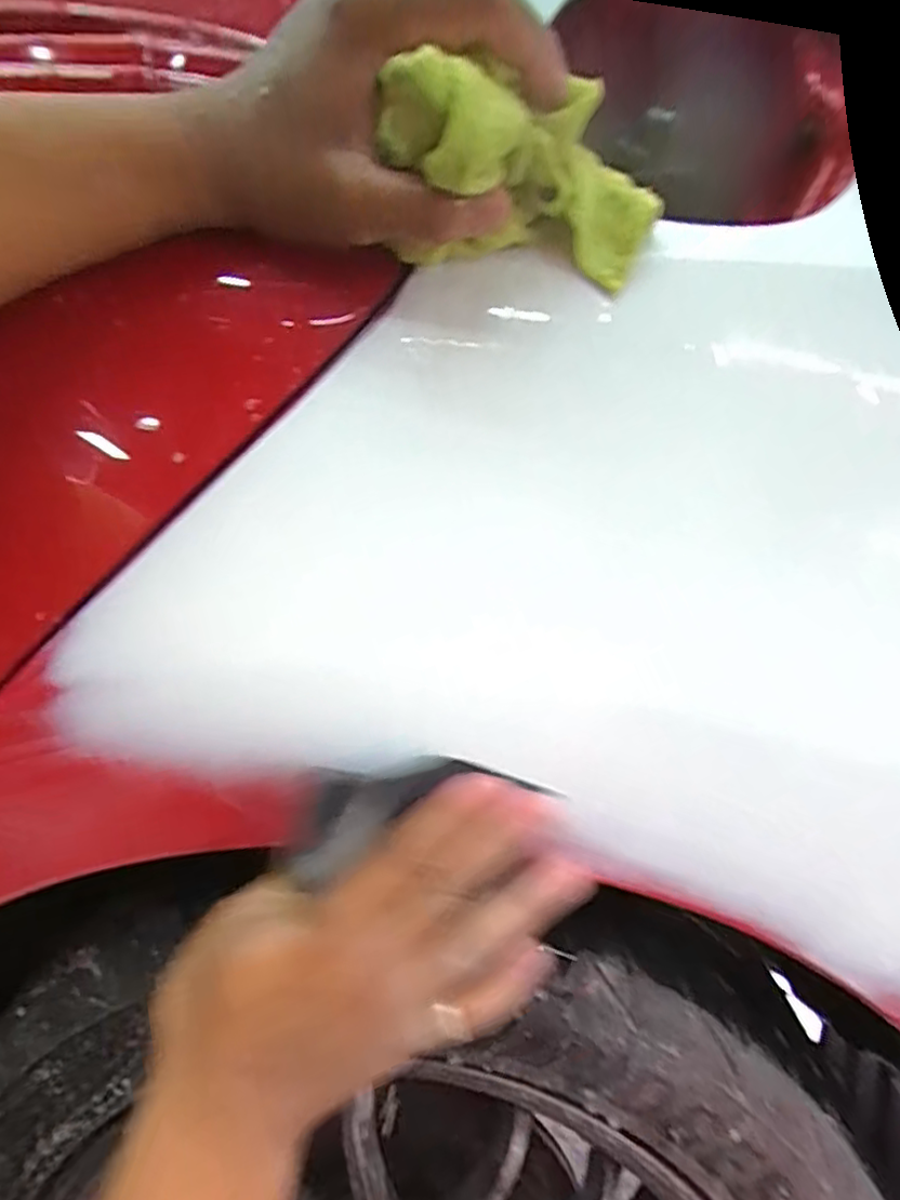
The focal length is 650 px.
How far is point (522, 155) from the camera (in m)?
0.233
